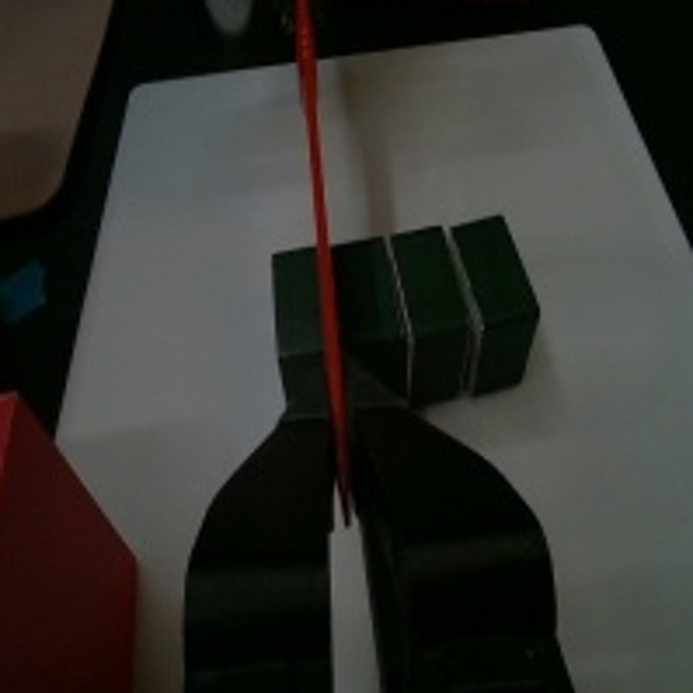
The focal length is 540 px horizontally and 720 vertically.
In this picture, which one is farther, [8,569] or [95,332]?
[95,332]

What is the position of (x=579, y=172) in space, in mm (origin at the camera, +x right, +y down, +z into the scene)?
(109, -61, 253)

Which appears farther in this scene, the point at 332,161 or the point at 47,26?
the point at 47,26

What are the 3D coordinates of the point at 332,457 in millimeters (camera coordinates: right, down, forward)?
(-3, 16, 104)

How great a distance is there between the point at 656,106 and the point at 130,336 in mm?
267

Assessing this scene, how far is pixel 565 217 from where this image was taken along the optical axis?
241 mm

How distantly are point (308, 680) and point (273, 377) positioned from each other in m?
0.146

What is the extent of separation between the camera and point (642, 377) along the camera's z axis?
0.674ft

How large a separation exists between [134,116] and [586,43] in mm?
252

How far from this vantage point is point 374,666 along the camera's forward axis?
16.6 centimetres

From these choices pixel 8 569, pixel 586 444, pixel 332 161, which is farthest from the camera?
pixel 332 161

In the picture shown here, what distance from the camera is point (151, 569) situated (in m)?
0.182

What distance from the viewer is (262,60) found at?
30.6 centimetres

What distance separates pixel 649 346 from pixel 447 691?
0.585ft

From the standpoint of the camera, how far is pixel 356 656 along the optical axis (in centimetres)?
16.8

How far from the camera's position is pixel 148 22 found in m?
0.331

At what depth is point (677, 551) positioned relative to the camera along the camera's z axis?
178 mm

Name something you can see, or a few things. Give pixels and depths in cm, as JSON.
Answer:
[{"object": "white cutting board", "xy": [210, 255], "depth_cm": 24.2}]
